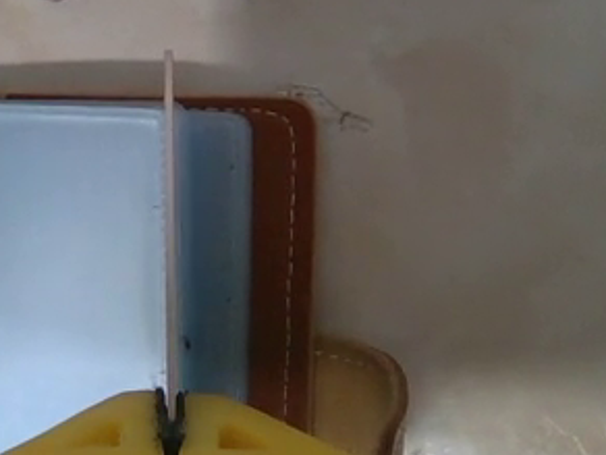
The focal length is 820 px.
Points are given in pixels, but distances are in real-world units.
The distance from point (54, 410) to point (189, 377) is 2.7 cm.
Point (598, 350) lies at a distance from point (430, 129) of about 4.2 cm.
The distance from point (279, 404) to point (497, 316) is 3.9 cm.
The scene depth at point (497, 316) is 14.0 cm.
From where the picture was taken, point (598, 350) is about 13.8 cm away.
